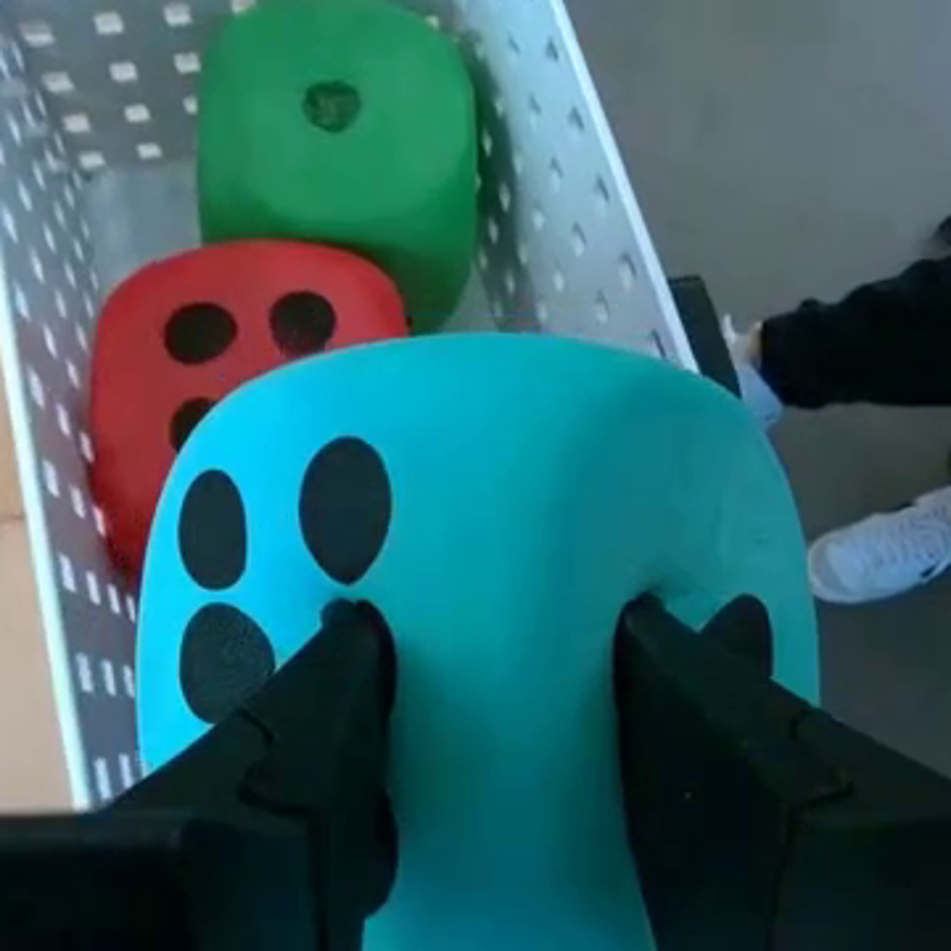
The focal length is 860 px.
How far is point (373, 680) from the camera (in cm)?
8.5
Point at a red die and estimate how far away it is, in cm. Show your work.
Pixel: (212, 347)
Opposite edges: (96, 457), (332, 249)
Size in the image = √((332 − 96)² + (457 − 249)²) = 315 px
Physical size ≈ 7.9 cm
Depth = focal length × physical size ÷ size in the image = 860 × 7.9 ÷ 315 = 21.6 cm
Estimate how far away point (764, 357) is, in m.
1.035
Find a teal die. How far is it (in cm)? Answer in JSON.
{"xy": [476, 566], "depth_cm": 9.1}
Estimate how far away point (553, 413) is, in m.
0.095
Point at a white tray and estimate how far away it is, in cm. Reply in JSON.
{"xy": [43, 347], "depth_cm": 19.1}
